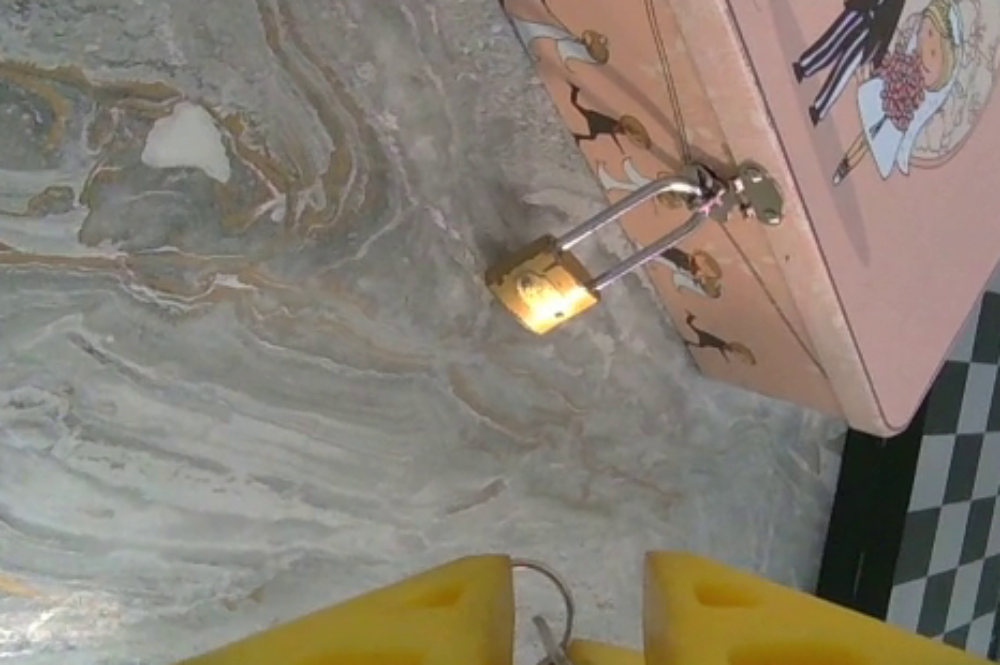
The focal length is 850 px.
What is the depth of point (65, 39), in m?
0.188
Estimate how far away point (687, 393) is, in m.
0.358
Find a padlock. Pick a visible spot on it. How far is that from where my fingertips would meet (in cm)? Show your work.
Where the fingertips would meet: at (575, 599), depth ≈ 9.3 cm
Padlock: at (541, 282), depth ≈ 26.8 cm
Ahead = object depth - fingertip depth = 26.8 - 9.3 = 17.5 cm
Right of the fingertips ≈ -0.8 cm
Down from the fingertips ≈ -3.5 cm
Distance = sqrt(ahead^2 + right^2 + down^2) = sqrt(17.5^2 + (-0.8)^2 + (-3.5)^2) = 17.9 cm
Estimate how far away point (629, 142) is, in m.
0.272
